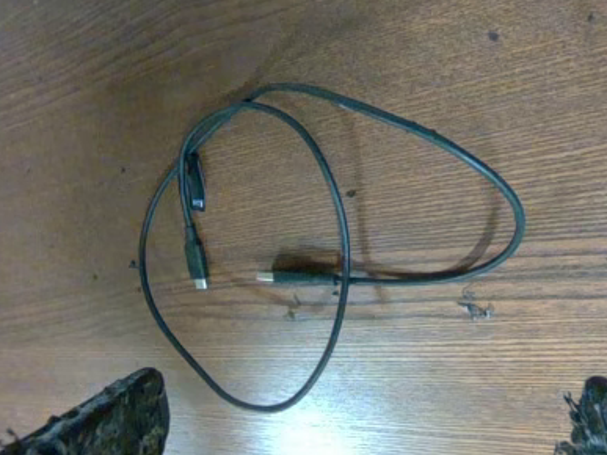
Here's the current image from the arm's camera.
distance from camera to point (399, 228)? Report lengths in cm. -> around 25.7 cm
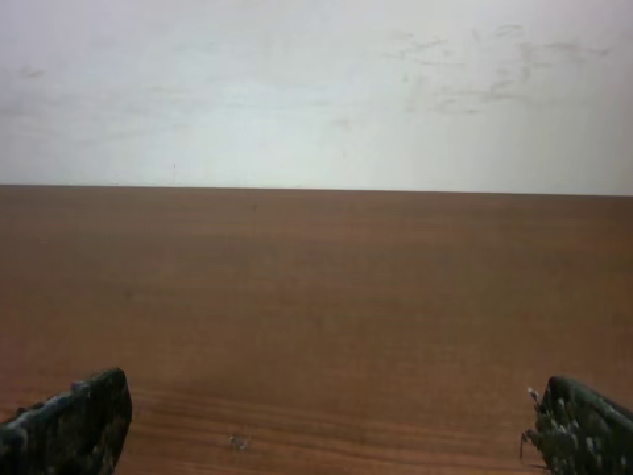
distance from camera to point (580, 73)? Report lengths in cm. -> around 50.5 cm
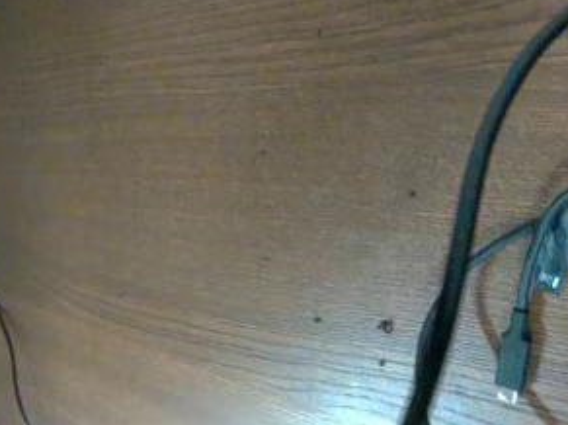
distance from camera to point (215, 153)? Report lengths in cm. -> around 39.1 cm
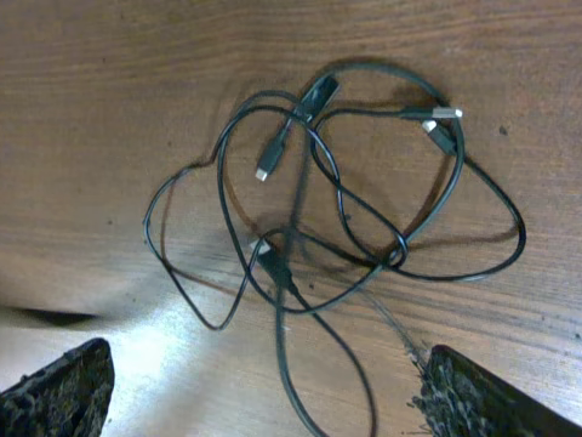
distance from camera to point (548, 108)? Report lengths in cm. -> around 21.3 cm
